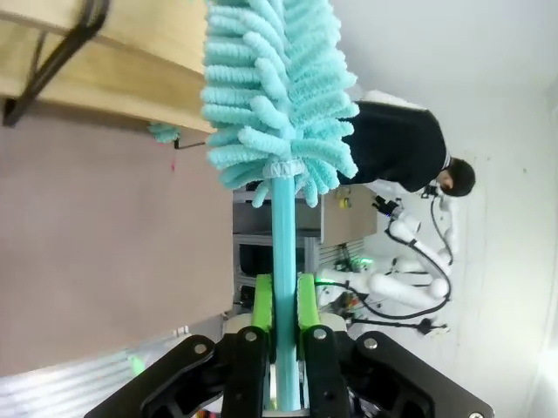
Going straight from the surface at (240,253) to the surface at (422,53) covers 2.2 meters.
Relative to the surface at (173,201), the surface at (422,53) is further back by 1.5 meters.
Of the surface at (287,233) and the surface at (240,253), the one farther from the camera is the surface at (240,253).
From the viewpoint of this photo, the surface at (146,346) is 0.8 meters away.
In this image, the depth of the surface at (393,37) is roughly 2.1 meters.
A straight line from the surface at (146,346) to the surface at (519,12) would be 2.6 meters long.
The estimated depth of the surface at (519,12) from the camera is 1.3 meters.
